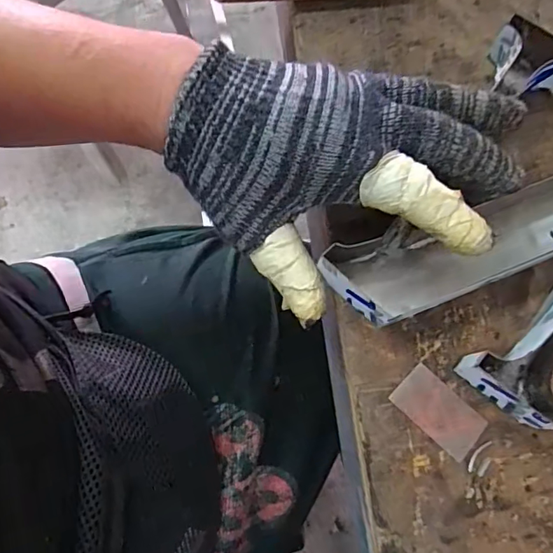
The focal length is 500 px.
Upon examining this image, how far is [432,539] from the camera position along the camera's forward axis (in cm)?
23.4

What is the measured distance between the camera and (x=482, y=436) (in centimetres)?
24.9

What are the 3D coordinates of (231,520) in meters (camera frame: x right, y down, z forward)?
(-0.034, 0.187, 0.374)

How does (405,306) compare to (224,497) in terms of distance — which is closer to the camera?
(405,306)

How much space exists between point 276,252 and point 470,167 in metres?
0.102

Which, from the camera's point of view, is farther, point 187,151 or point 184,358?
point 184,358

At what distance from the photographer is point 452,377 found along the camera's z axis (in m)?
0.257

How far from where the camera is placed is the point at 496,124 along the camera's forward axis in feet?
0.830

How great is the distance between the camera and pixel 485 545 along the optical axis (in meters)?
0.235

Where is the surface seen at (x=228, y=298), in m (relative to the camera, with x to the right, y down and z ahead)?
(-0.039, 0.018, 0.404)

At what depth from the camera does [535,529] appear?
23.8cm

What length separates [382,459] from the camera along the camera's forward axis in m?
0.244

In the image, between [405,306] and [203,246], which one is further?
[203,246]

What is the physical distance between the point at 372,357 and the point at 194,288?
0.186m

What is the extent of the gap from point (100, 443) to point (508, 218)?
0.268m

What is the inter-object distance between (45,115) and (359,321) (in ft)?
0.641

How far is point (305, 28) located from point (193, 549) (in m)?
0.350

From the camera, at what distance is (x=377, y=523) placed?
0.235 m

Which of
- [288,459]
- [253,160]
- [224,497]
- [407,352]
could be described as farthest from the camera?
[288,459]

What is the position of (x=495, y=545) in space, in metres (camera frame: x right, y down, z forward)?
(0.104, 0.128, 0.235)

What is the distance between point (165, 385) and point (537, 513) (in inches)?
9.34

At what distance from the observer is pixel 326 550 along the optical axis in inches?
36.61

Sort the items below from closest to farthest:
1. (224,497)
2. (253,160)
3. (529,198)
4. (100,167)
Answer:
1. (253,160)
2. (529,198)
3. (224,497)
4. (100,167)
